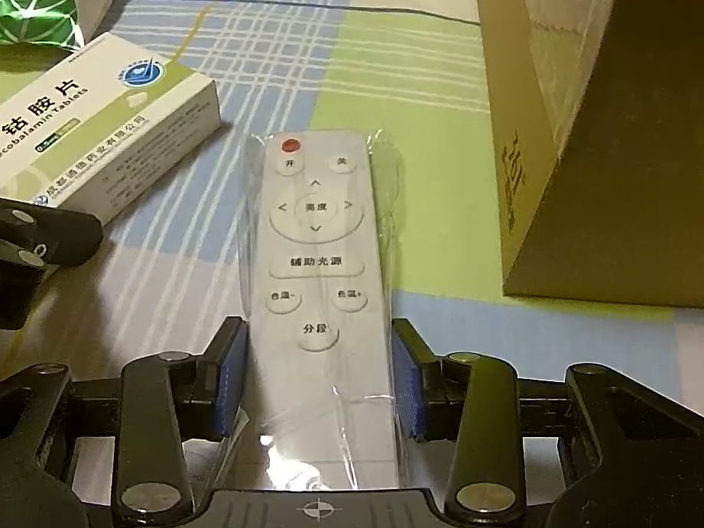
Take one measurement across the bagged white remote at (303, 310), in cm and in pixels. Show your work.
Physical span ≈ 3.6 cm
Edge pixels: (248, 310), (384, 310)
Span in pixels = 384 - 248 = 136 px
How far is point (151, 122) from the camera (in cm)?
20.5
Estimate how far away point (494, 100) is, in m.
0.23
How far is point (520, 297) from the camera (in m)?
0.18
